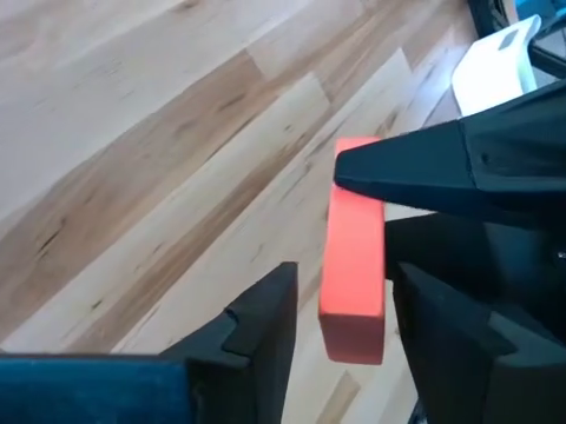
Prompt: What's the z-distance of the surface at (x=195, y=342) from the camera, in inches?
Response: It's roughly 2.5 in from the lens.

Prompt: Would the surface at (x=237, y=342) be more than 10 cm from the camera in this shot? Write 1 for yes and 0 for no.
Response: 0

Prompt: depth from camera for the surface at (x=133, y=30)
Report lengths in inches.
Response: That's 9.3 in.

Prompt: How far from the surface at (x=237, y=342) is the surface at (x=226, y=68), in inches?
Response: Somewhere around 9.8 in.

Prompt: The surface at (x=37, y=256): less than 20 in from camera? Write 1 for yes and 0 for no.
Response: 1

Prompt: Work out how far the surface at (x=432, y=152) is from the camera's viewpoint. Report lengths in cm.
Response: About 10.0 cm from the camera.

